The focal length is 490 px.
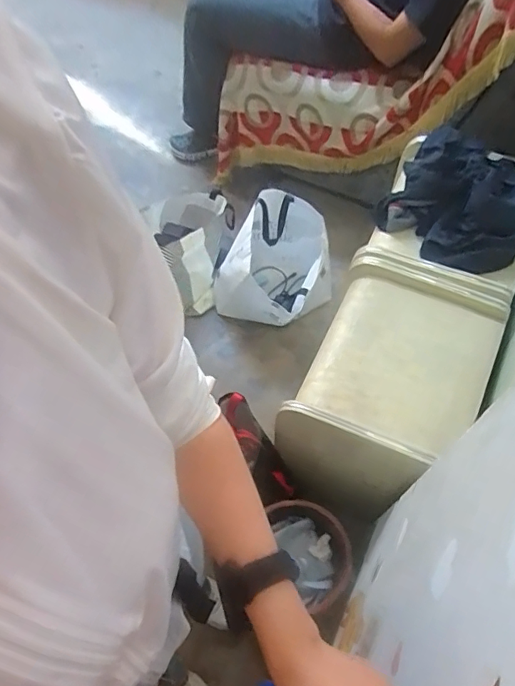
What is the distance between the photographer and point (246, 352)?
5.503ft

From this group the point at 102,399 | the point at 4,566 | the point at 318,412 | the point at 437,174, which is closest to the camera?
the point at 4,566

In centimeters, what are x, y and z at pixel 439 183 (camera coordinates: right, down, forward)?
(44.9, -36.3, 128.8)

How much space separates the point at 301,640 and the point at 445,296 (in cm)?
101.3

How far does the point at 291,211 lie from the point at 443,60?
0.55 m

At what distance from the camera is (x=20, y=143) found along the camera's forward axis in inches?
6.75

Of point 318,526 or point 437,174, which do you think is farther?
point 437,174

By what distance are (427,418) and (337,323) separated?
31.3 cm

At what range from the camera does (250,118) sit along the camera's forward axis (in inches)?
72.26

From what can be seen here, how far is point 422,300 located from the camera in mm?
1191

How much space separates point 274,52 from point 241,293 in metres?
0.73

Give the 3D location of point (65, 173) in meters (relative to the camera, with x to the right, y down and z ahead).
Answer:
(-0.063, -0.052, 0.180)

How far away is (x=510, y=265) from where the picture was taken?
1.19 meters

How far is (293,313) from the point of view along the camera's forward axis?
5.117 feet

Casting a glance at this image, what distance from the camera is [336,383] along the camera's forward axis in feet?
3.46

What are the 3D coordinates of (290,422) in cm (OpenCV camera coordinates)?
(7.7, 18.9, 107.5)

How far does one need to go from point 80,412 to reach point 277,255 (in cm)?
162.0

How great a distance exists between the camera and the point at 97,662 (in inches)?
7.43

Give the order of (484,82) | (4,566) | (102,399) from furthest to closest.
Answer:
(484,82) → (102,399) → (4,566)

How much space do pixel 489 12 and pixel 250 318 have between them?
3.217ft

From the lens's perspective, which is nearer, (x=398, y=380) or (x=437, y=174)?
(x=398, y=380)

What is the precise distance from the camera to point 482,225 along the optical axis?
1230mm

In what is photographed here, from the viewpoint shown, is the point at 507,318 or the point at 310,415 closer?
the point at 310,415
